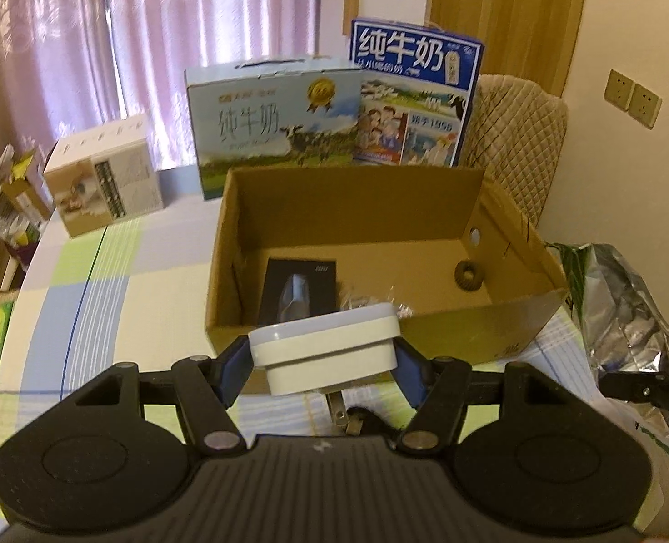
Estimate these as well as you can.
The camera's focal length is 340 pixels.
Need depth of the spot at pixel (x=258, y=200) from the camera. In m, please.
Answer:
0.40 m
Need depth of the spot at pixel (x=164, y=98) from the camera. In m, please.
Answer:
1.15 m
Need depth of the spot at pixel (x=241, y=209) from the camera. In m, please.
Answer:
0.40 m
